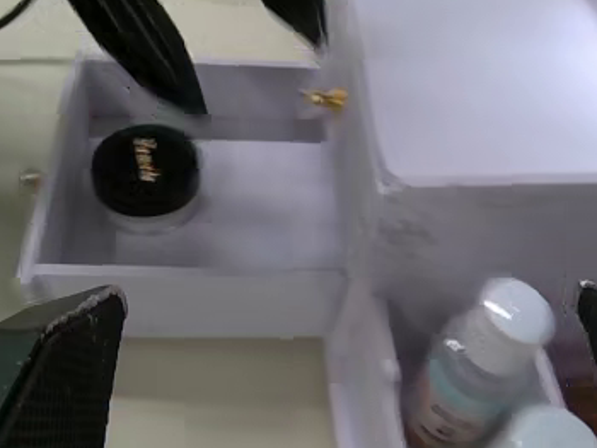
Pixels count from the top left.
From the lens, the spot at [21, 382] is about 0.067 m away.
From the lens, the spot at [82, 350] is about 0.084 m away.
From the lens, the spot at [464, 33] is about 0.287 m away.
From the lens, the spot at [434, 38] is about 0.281 m away.
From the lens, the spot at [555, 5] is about 0.313 m away.
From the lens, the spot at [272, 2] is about 0.279 m away.
